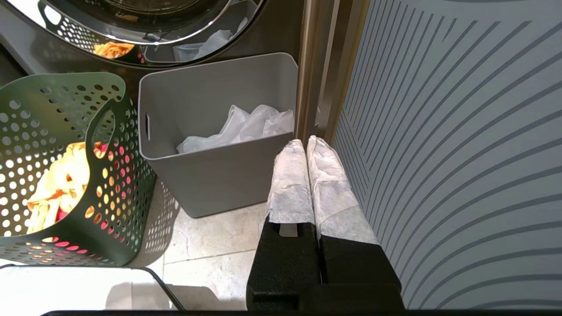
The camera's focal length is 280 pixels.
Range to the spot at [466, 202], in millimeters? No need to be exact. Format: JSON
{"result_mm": 186}
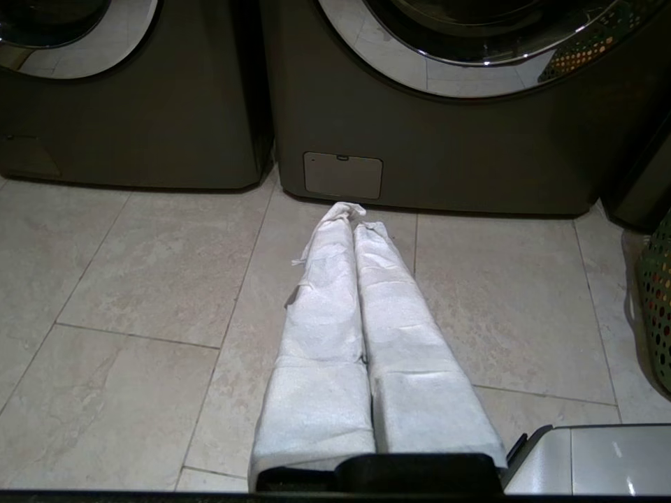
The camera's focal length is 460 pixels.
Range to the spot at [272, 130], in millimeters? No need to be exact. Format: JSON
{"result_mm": 1060}
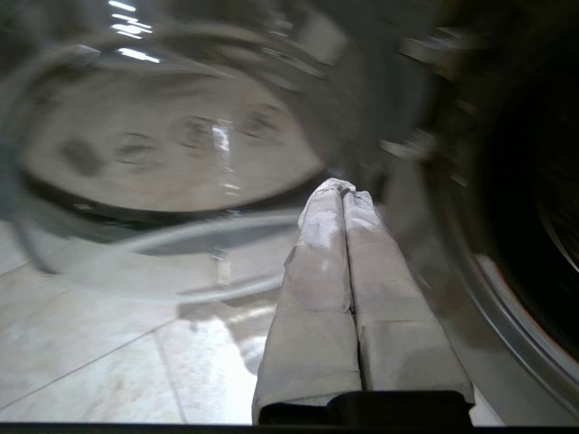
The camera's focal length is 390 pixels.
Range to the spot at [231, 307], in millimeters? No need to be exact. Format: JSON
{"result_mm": 960}
